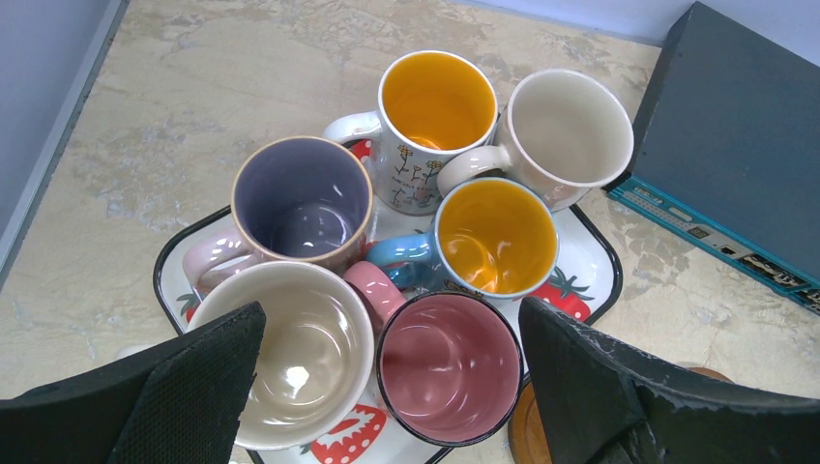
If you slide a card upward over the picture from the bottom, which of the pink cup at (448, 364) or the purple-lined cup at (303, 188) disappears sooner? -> The pink cup.
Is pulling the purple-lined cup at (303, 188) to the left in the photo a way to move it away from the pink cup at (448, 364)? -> Yes.
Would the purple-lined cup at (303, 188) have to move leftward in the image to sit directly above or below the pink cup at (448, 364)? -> No.
